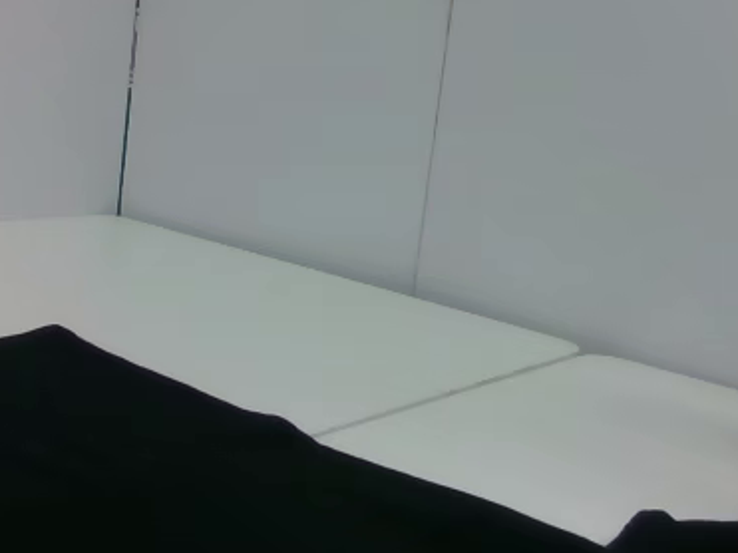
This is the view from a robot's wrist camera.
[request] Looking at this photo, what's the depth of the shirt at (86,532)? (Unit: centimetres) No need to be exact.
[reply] approx. 53 centimetres
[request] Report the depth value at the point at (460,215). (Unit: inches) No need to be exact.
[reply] approx. 43 inches
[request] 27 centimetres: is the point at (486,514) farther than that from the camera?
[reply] yes
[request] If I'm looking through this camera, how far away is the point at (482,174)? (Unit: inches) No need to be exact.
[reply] approx. 42 inches
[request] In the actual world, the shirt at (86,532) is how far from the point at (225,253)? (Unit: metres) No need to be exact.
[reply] approx. 0.66 metres
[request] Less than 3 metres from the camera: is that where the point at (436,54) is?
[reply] yes
